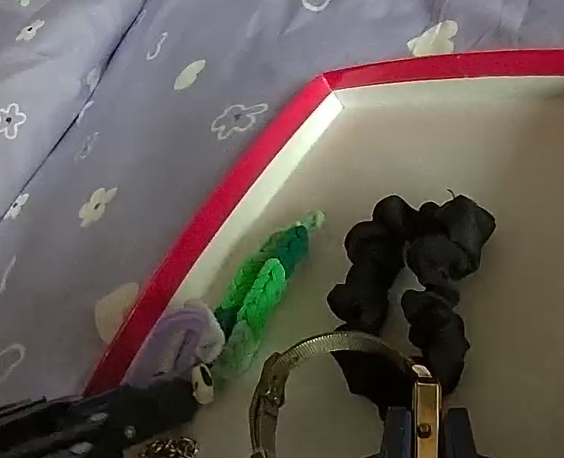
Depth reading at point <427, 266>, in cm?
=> 14.0 cm
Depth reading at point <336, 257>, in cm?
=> 20.1 cm
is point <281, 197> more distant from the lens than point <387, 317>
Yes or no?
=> Yes
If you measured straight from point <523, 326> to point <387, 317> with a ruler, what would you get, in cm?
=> 4.9 cm
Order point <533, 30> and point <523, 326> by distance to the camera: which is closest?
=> Point <523, 326>
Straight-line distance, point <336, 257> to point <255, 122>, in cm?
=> 15.1 cm
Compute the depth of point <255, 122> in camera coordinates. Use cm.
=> 31.7 cm
